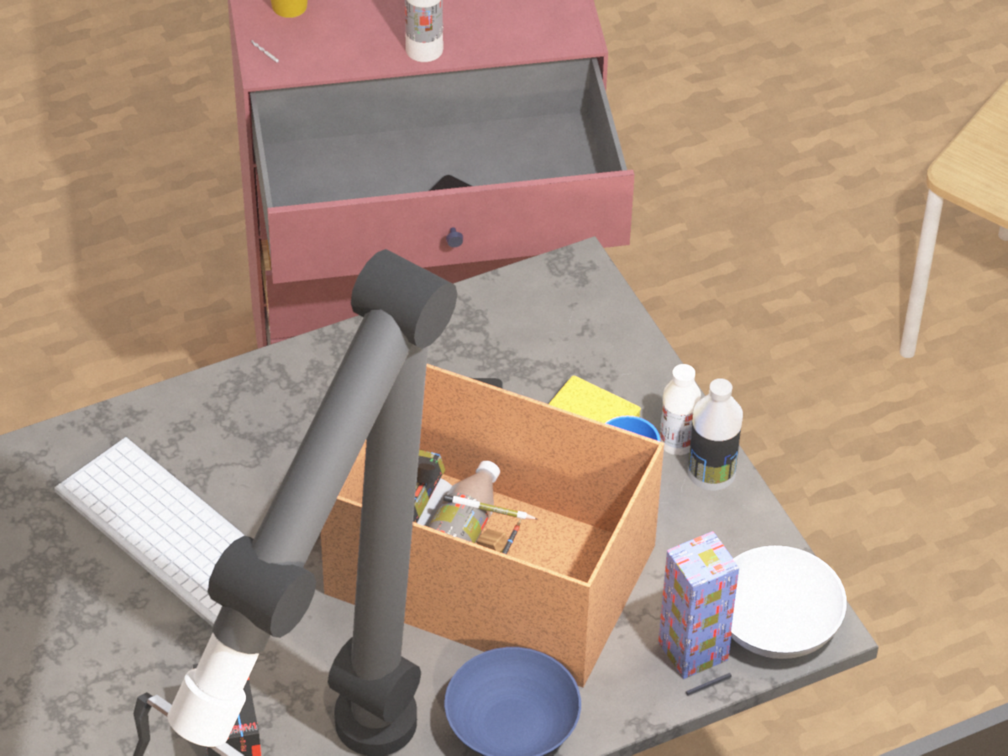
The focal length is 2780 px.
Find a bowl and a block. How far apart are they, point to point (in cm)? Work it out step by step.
Bowl: at (785, 602), depth ≈ 376.1 cm
Block: at (492, 540), depth ≈ 374.2 cm
Difference in the image plane ≈ 40.6 cm
Depth difference = 376.1 − 374.2 = 1.9 cm
Total distance = √(difference in the image plane² + depth difference²) = √(40.6² + 1.9²) = 40.6 cm
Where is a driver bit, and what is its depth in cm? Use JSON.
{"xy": [708, 684], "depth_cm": 366.8}
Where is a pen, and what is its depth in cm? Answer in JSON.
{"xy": [488, 507], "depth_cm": 373.0}
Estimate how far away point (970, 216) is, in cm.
543.5
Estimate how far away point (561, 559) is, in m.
3.806
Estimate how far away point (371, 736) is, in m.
3.572
